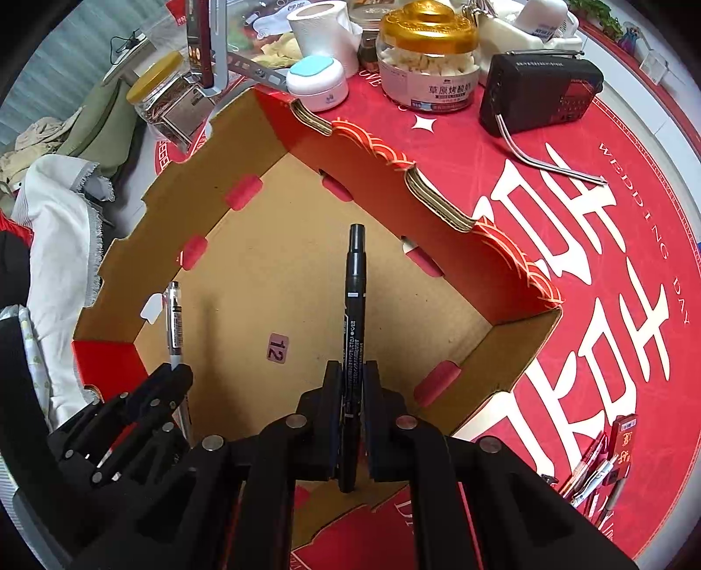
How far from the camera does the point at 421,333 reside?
0.185 meters

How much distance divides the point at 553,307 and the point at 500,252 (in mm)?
34

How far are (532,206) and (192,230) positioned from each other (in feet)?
1.006

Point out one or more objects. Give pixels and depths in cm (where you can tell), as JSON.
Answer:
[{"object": "slim black marker pen", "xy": [356, 298], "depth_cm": 11.7}, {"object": "red-clothed bench", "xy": [614, 272]}]

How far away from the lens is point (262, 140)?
199 millimetres

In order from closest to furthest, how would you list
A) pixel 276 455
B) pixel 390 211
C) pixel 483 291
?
1. pixel 276 455
2. pixel 483 291
3. pixel 390 211

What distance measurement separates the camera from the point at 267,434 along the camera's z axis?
2.73 inches

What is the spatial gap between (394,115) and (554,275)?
21.0 cm

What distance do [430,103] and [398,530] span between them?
0.382m

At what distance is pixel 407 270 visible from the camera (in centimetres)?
19.4

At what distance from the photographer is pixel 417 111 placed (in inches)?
8.64

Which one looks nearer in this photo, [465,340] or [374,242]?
[465,340]

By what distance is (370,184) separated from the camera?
15.8 centimetres

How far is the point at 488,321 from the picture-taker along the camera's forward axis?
0.178m

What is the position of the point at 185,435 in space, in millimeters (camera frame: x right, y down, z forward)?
(-125, 101, 153)

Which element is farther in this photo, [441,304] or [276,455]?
[441,304]

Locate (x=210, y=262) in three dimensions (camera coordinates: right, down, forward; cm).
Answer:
(-13.4, -3.5, 22.7)

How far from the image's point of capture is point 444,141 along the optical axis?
0.209 meters
